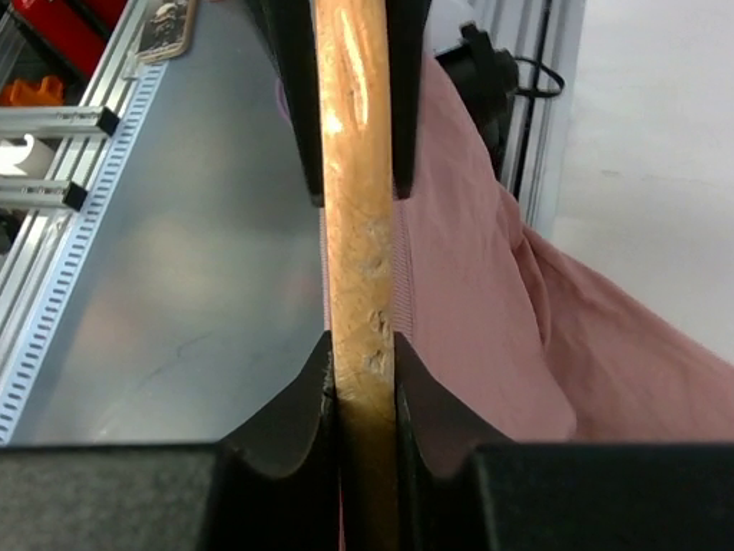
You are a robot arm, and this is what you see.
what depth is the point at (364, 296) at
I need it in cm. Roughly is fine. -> around 9cm
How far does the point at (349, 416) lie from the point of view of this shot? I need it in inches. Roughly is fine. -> around 4in
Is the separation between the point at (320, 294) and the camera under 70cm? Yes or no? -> yes
